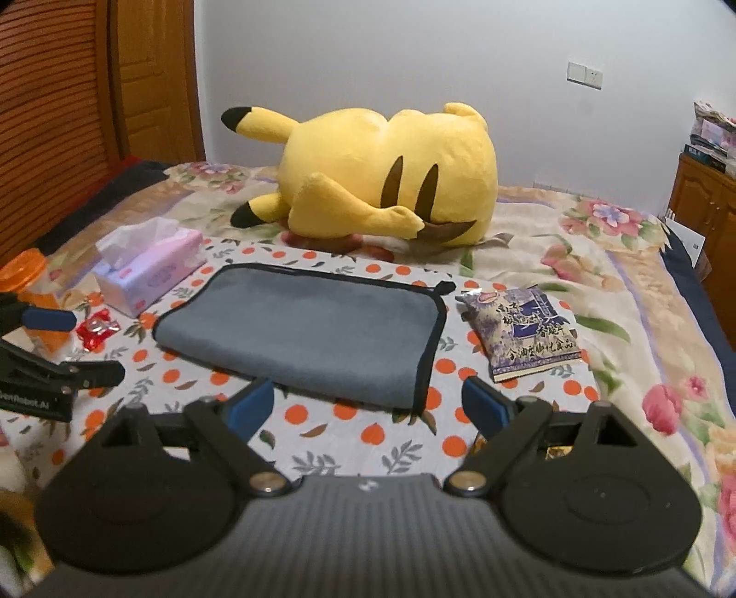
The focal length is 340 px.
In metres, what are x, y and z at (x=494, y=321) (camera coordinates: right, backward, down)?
(0.134, -0.348, 0.020)

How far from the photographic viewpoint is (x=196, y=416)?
0.079 meters

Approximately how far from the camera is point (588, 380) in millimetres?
308

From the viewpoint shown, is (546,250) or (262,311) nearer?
(262,311)

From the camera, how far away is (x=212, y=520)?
0.139 feet

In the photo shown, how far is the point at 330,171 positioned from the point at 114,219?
0.542 metres

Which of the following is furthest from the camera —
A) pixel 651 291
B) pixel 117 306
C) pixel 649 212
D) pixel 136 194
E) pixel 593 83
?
pixel 649 212

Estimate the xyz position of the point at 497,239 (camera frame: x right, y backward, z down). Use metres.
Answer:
(0.231, -0.579, -0.113)

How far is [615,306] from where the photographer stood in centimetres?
43.4

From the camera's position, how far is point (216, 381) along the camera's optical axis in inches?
12.10

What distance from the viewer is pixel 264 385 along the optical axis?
124 mm

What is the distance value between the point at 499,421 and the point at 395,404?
186 mm

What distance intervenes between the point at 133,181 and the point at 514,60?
1.503 metres

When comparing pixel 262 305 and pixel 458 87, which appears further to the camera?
pixel 458 87

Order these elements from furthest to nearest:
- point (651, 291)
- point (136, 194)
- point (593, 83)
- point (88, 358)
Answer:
point (593, 83)
point (136, 194)
point (651, 291)
point (88, 358)

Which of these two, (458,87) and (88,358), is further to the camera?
(458,87)

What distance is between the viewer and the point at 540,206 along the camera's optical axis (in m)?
0.710

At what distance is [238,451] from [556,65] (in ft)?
5.484

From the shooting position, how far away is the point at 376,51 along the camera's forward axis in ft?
4.073

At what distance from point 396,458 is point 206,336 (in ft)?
0.734

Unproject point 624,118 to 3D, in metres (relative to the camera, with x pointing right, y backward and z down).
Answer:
(1.166, -1.052, -0.838)

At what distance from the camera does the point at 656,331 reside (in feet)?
1.281

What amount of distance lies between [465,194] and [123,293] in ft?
1.632
